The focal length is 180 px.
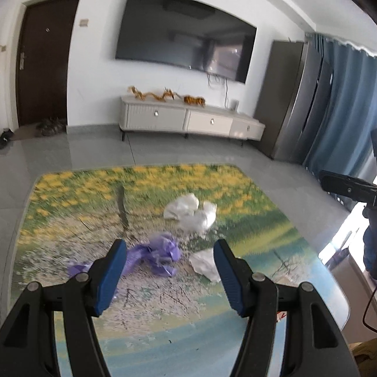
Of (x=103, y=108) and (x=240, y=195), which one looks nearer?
(x=240, y=195)

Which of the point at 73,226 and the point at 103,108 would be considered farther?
the point at 103,108

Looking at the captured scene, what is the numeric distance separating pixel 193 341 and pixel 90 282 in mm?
184

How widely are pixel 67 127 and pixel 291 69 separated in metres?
2.773

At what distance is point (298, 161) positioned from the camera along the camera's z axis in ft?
8.098

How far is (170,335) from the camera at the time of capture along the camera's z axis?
0.534ft

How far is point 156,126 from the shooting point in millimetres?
1667

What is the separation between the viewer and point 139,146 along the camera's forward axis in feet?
5.194

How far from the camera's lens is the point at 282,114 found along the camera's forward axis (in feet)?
6.335

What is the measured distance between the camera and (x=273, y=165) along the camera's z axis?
2.099m

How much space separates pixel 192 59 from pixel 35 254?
6.747ft

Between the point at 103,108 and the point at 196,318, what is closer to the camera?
the point at 196,318

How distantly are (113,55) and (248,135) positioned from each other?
1.861 m

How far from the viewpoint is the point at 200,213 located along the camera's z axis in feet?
1.024

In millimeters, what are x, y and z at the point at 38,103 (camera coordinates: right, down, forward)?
(-1967, -1191, 1544)

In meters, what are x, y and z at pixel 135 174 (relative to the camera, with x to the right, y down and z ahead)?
(-0.128, -0.036, 0.422)

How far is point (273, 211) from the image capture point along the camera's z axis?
426 mm
